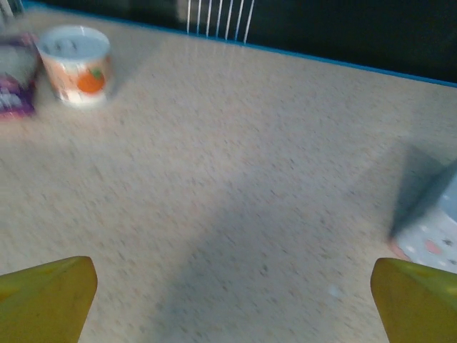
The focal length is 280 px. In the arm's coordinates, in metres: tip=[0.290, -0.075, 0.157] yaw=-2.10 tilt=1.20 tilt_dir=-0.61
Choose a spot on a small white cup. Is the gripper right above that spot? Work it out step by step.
Small white cup: pixel (75, 63)
Going straight down, the gripper lands: below the image
Offset right in the image: about -0.155 m
Offset up in the image: about 0.243 m
Image right, in the arm's axes = (cos(yaw), sin(yaw)) = (cos(-2.10), sin(-2.10)) = (-0.505, -0.863)
Image up, in the arm's axes = (-sin(yaw), cos(yaw)) = (0.863, -0.505)
Move = offset right * image right + offset up * image up = -0.155 * (-0.505, -0.863) + 0.243 * (0.863, -0.505) = (0.288, 0.011) m
New position = tip + move = (0.290, -0.075) + (0.288, 0.011) = (0.578, -0.064) m
Length of the move = sqrt(0.288^2 + 0.011^2) = 0.288 m
Lined up (within 0.02 m)? 0.288 >= 0.02, so no
